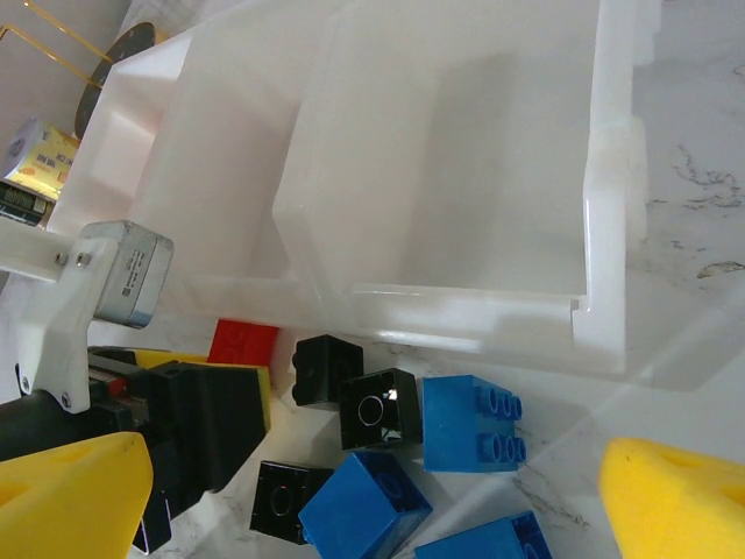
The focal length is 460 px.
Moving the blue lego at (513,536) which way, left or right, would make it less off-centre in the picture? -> left
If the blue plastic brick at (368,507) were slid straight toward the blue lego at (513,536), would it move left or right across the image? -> right
